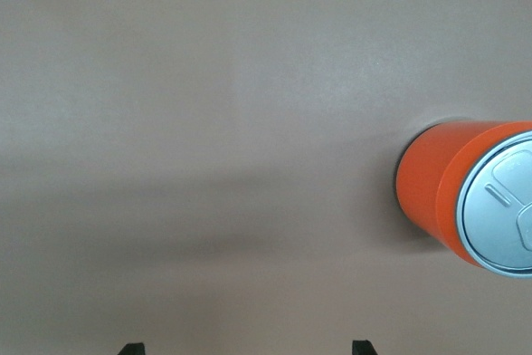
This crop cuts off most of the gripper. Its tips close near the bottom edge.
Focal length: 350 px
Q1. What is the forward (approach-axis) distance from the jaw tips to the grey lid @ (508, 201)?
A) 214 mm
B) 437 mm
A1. A)

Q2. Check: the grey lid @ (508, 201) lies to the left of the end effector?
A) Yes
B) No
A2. B)

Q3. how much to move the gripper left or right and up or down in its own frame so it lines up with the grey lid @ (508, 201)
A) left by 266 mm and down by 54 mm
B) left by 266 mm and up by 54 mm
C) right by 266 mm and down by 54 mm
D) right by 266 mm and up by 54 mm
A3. D)

